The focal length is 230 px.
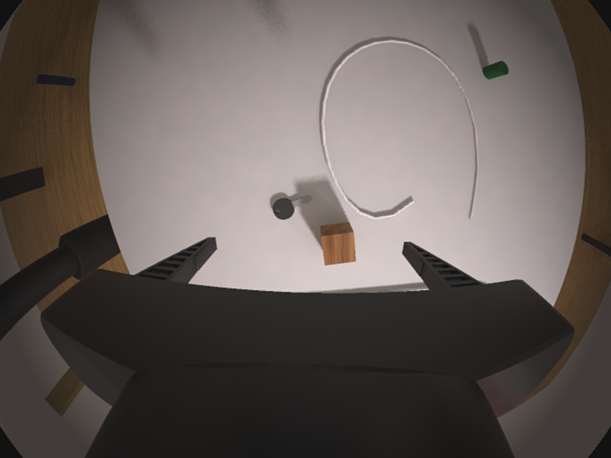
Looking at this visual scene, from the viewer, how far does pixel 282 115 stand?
0.629ft

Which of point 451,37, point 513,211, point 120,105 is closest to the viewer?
point 451,37

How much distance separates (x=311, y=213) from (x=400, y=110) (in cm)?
13.6

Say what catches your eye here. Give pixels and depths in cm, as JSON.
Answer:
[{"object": "block", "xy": [338, 243], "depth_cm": 20.0}, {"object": "key", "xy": [288, 206], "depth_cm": 21.7}, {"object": "cylinder", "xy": [496, 69], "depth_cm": 13.5}]

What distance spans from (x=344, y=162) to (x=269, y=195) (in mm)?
79

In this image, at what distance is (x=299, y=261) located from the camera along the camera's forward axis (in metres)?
0.24

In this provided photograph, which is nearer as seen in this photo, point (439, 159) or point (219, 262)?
point (439, 159)

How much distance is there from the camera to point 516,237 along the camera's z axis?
219 mm

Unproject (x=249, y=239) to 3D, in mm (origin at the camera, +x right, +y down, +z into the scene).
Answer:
(-59, 11, 235)

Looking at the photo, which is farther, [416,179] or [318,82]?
[416,179]

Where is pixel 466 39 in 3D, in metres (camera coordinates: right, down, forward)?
(0.182, -0.215, 0.144)

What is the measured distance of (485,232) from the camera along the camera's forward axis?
220 millimetres

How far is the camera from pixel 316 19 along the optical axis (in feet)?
0.51

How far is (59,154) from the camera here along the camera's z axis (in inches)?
32.34

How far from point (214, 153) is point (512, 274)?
435 mm

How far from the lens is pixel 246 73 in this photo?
177 mm

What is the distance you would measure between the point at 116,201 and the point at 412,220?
0.36m

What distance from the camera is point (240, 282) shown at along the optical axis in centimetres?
25.4
